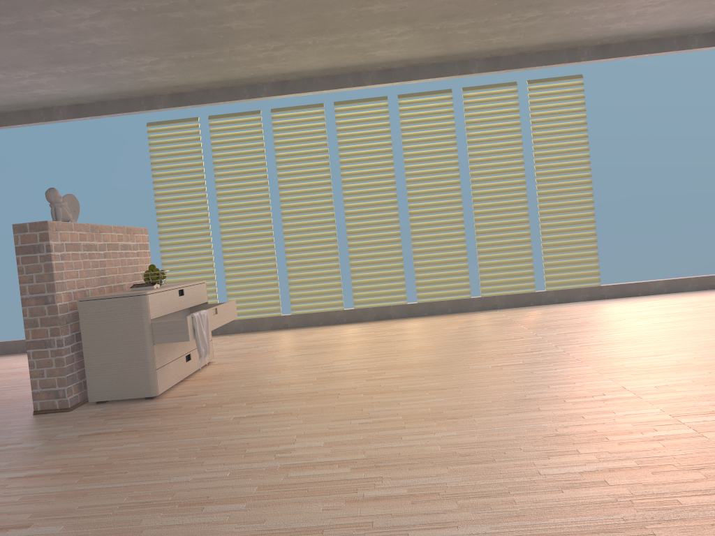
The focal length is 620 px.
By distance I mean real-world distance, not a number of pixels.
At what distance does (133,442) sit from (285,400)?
79 centimetres

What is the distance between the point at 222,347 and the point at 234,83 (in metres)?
2.61

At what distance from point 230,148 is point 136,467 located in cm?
440

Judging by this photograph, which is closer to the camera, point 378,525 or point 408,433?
point 378,525

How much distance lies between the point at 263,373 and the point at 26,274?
1.49 m

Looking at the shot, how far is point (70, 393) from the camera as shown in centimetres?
344

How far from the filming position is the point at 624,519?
5.08 feet

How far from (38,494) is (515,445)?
166cm

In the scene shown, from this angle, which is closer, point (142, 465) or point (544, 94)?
point (142, 465)

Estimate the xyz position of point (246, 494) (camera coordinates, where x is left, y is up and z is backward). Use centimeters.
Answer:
(35, -72, -196)

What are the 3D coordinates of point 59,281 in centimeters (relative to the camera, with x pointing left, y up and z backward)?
(166, -8, -345)

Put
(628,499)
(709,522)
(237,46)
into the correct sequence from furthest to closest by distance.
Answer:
1. (237,46)
2. (628,499)
3. (709,522)

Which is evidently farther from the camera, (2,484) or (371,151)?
(371,151)

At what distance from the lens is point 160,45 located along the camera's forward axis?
485 centimetres

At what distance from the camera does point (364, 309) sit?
6209 mm

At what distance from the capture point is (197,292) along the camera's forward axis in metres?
4.40

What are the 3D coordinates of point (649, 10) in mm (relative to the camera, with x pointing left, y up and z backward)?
(-2426, 2142, -5154)

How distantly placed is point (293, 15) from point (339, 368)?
8.43ft

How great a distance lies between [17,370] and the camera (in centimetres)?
521

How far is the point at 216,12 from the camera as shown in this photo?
4303mm

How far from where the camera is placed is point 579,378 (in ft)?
9.94

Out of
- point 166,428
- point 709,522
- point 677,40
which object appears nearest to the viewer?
point 709,522

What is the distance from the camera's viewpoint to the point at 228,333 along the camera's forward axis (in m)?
6.29
